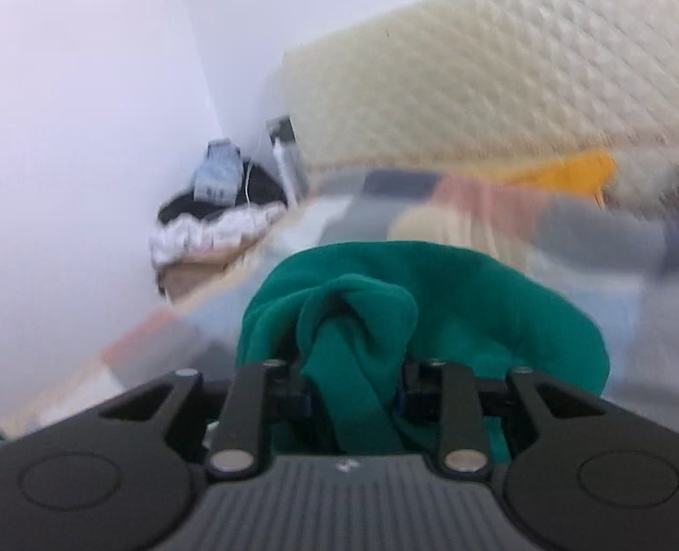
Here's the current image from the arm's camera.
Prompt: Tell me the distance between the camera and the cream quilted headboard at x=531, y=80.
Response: about 68.6 cm

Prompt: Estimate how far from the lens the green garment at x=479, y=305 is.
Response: about 15.1 cm

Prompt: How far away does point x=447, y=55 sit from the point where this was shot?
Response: about 77.3 cm

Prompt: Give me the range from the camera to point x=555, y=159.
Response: about 70.4 cm

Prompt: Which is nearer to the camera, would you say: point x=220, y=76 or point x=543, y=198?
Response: point x=543, y=198

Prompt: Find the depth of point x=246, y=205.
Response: about 126.2 cm

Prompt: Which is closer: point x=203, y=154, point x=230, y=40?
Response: point x=230, y=40

